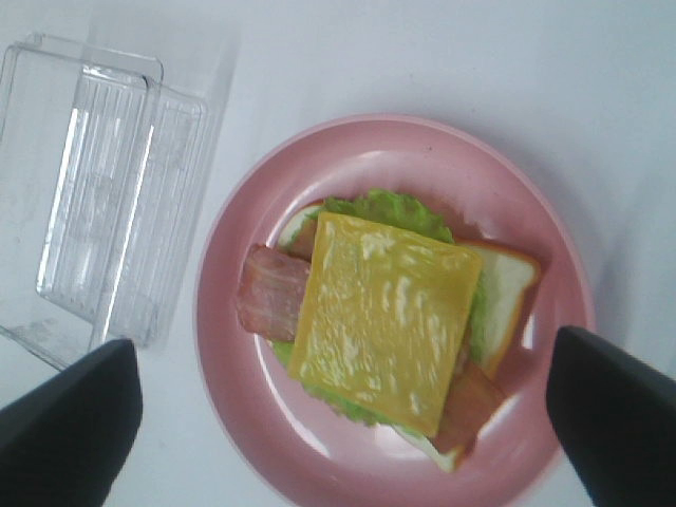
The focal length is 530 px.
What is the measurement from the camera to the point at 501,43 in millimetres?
257

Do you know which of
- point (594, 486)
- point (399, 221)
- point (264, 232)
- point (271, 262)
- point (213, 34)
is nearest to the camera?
point (594, 486)

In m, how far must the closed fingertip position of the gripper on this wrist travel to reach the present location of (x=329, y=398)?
0.156

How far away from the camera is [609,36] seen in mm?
237

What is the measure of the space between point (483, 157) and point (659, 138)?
75 millimetres

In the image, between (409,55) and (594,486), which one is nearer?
(594,486)

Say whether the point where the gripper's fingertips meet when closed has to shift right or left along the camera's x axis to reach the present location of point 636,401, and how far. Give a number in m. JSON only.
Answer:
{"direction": "right", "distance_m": 0.049}

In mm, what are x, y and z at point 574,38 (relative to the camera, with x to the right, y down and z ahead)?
(108, -89, 243)

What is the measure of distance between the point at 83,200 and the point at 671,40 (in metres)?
0.363

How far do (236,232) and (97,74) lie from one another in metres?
0.174

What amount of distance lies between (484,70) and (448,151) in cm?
4.7

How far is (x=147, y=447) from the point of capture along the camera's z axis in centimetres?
35.9

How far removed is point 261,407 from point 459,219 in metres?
0.154

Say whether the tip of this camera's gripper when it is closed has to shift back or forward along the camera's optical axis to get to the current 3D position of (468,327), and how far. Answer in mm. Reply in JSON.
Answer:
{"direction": "forward", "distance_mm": 111}

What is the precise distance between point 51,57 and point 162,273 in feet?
0.603

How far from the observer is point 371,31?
286 millimetres

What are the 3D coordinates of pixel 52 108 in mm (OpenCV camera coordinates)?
(-211, -93, 393)

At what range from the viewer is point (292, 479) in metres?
0.285

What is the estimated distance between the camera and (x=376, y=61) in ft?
0.933

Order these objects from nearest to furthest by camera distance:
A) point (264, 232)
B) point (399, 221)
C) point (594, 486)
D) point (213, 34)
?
point (594, 486)
point (399, 221)
point (264, 232)
point (213, 34)

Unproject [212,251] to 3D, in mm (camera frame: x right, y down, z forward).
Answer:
(-70, 10, 297)

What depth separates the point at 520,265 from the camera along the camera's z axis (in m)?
0.231

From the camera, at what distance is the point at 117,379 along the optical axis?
0.352 ft

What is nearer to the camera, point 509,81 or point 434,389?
point 434,389

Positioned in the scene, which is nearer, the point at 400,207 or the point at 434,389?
the point at 434,389

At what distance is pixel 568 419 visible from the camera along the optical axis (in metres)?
0.110

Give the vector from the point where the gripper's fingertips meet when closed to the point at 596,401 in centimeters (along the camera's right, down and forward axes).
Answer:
(4.8, 0.0, -2.0)
